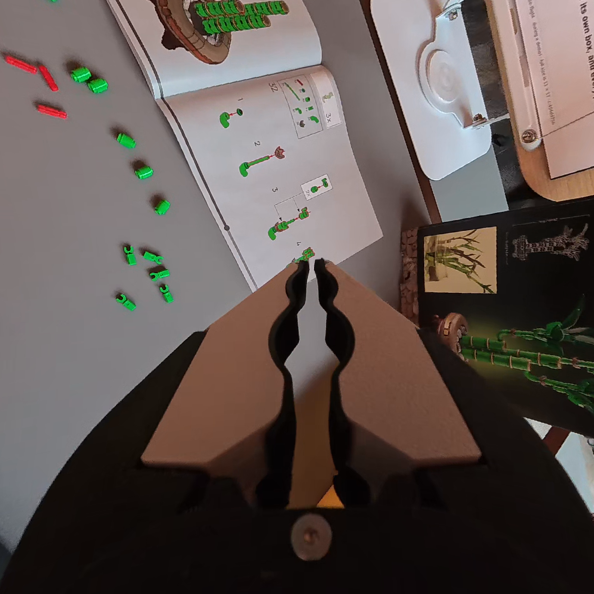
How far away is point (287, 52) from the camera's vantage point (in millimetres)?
328

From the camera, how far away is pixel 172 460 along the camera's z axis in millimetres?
66

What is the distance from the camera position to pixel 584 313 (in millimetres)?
261

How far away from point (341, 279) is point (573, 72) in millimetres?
325

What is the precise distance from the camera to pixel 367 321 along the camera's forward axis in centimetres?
9.9

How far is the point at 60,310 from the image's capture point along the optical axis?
0.260 m

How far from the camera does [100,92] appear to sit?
0.875 ft

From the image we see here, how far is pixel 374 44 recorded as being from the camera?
396mm

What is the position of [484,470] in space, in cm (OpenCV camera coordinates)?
(3.4, 3.1, 6.1)

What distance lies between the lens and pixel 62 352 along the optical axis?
26.2cm

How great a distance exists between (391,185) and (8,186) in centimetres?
35.3

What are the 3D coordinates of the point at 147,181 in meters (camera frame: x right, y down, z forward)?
(-0.117, -0.092, 0.283)

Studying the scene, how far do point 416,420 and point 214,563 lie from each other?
0.043 m

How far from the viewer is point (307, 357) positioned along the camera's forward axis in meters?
0.362

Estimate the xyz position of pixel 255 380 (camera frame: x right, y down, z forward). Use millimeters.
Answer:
(-9, 20, 82)
